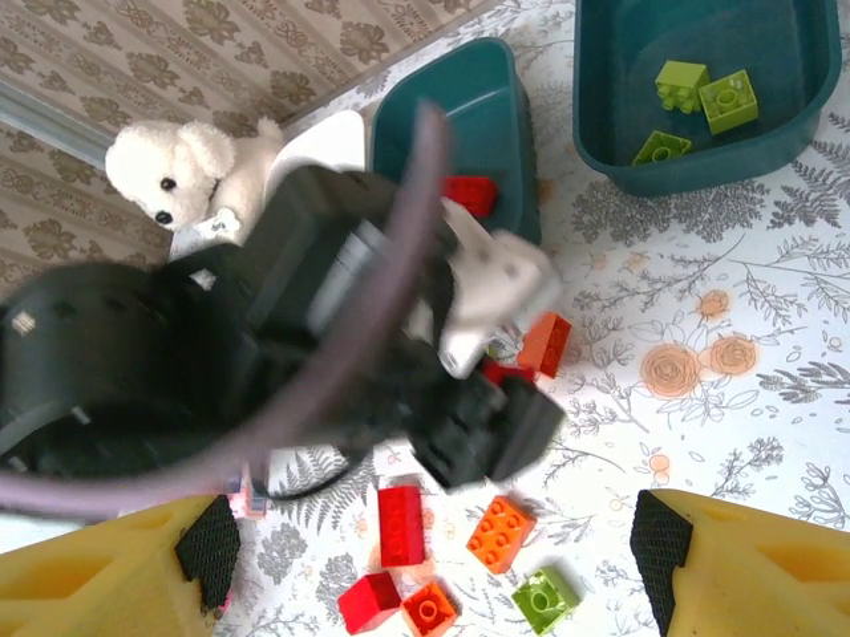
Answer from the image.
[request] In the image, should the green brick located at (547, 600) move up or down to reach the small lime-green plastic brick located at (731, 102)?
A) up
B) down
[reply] A
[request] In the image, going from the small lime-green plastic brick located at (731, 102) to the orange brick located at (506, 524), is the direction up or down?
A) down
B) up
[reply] A
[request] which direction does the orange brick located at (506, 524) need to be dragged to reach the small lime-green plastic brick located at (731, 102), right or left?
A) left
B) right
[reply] B
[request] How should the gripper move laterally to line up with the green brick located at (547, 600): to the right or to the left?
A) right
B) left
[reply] A
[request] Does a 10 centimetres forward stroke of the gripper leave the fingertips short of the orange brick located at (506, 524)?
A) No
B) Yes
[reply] B
